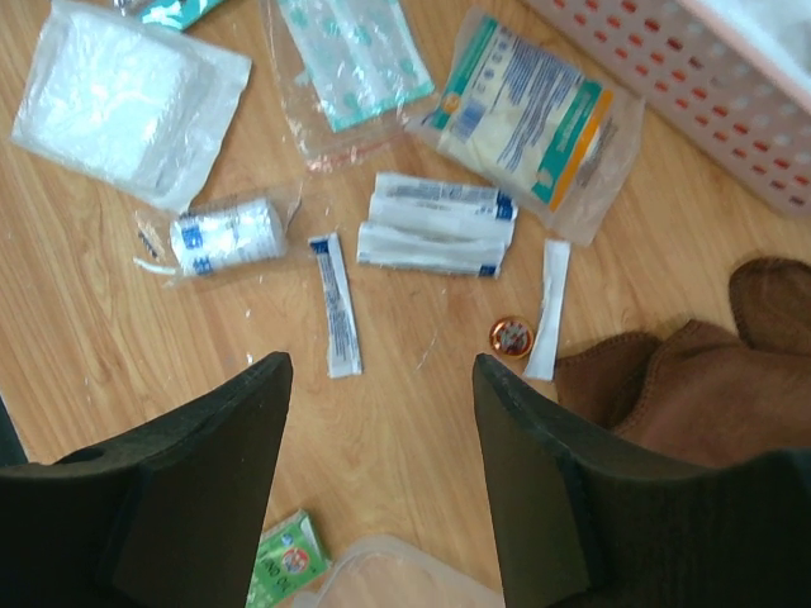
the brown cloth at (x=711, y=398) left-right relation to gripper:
Right.
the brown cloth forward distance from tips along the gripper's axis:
5.6 centimeters.
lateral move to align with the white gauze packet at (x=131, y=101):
14.1 centimeters left.
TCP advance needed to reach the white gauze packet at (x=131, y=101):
17.2 centimeters.
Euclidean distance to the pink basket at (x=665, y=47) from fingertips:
22.6 centimeters.
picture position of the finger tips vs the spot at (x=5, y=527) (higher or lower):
Higher.
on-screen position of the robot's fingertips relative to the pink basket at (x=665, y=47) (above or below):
Below.
